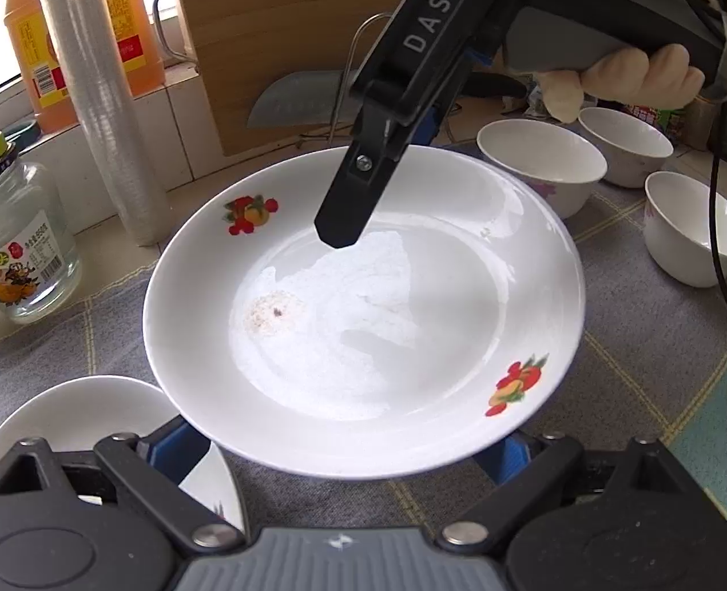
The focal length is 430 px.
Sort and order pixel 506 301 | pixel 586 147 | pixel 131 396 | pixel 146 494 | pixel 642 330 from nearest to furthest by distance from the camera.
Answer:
pixel 146 494
pixel 506 301
pixel 131 396
pixel 642 330
pixel 586 147

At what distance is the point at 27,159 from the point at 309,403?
369 mm

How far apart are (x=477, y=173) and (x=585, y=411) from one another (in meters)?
0.146

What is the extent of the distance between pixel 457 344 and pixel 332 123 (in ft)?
0.854

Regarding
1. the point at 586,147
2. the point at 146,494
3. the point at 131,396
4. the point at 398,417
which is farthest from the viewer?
the point at 586,147

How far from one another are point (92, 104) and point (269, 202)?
7.32 inches

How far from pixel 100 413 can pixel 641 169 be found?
1.561 feet

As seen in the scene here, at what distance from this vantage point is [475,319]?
0.548 ft

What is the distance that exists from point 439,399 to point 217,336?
0.092 m

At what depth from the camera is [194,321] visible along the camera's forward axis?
6.54 inches

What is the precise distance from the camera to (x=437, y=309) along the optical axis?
0.175 meters

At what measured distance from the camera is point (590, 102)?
46.7cm

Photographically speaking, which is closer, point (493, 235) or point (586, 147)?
point (493, 235)

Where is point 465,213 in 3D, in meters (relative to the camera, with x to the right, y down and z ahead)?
(0.048, -0.038, 0.193)

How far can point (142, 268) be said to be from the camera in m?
0.310

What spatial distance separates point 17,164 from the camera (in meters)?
0.243

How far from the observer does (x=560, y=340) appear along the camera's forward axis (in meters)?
0.127

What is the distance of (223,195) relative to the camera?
0.658 feet

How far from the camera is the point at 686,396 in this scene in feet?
0.697

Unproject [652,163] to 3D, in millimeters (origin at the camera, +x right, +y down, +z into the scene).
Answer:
(277, -127, 324)

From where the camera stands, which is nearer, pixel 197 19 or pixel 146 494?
pixel 146 494

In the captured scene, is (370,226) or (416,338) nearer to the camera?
(416,338)

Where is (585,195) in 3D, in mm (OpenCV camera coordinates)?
(175, -79, 297)
